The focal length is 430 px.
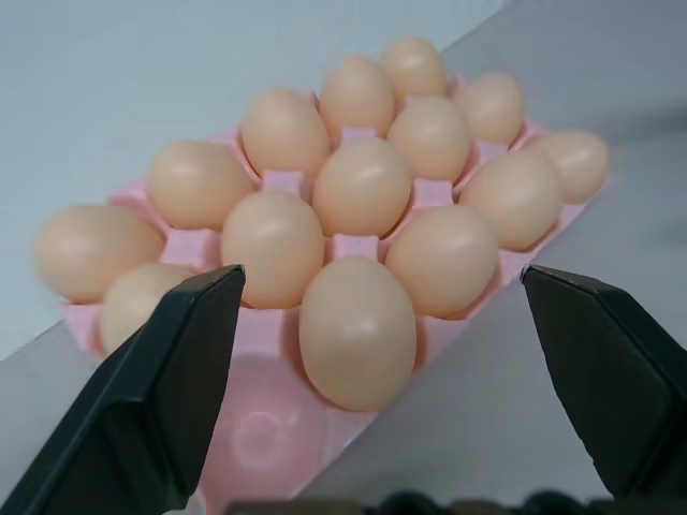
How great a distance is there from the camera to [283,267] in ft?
0.486

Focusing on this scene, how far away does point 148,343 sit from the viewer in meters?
0.066

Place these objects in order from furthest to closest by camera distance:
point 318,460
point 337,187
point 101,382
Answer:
1. point 337,187
2. point 318,460
3. point 101,382

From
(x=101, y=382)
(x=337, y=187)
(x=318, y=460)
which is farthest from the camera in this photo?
(x=337, y=187)

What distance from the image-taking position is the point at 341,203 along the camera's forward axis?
17.0 cm

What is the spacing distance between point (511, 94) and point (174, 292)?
0.662ft

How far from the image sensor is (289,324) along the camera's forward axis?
14.0 centimetres

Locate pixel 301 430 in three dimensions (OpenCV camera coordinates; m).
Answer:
(-0.014, 0.055, 0.136)

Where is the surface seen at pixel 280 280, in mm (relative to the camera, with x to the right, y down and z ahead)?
(-22, 7, 149)

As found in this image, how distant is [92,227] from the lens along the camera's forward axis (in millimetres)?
150

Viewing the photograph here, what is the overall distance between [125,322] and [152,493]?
0.076m

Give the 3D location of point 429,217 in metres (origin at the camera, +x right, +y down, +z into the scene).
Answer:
(0.033, -0.016, 0.162)

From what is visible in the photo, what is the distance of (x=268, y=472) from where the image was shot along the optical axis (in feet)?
0.427

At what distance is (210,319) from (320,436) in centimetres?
7.4

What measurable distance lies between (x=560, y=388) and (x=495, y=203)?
106 mm

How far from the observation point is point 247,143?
0.644 feet

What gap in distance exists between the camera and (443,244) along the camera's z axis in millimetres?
155

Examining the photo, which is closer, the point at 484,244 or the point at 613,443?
the point at 613,443

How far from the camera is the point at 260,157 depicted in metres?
0.192

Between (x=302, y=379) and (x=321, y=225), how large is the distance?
2.61 inches

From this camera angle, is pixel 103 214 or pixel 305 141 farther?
pixel 305 141

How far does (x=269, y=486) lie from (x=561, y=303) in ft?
0.329

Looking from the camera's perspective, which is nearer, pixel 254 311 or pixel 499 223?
pixel 254 311
